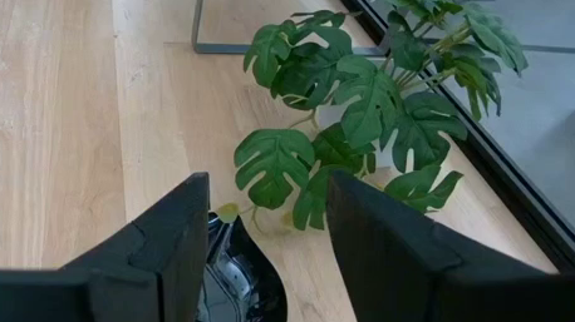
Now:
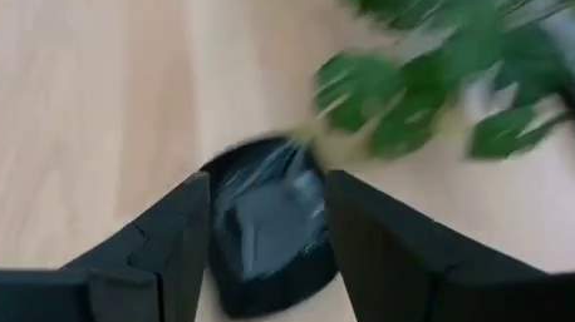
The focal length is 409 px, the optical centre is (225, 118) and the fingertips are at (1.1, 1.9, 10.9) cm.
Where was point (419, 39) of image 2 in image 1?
[329, 111]
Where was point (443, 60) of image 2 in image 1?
[353, 129]
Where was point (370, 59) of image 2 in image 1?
[288, 132]
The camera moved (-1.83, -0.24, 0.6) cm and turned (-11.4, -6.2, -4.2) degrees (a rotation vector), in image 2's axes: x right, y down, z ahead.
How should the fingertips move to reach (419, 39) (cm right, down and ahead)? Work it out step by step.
Same point in image 1: (329, 111)
Lens distortion: small
With the camera's turn undone = (329, 111) rotated by (11.4, 6.2, 4.2) degrees = (384, 36)
Parallax in x = 384 - 419 = -35 px
Pixels from centre = 384 - 225 = 159 px
Depth = (focal length · move right - pixels from centre · move ahead) / parallax = (409 · (-1.83) - 159 · 0.6) / (-35) = (-748.47 - 95.4) / (-35) = -843.87 / (-35) = 24.1 cm
Right of the camera ≈ 11.6 cm
Down from the camera ≈ -4.7 cm
From the fingertips = (right, down, depth) - fingertips = (11.6, -4.7, 24.1) - (1.1, 1.9, 10.9) = (10.5, -6.6, 13.2) cm
Between the fingers? no
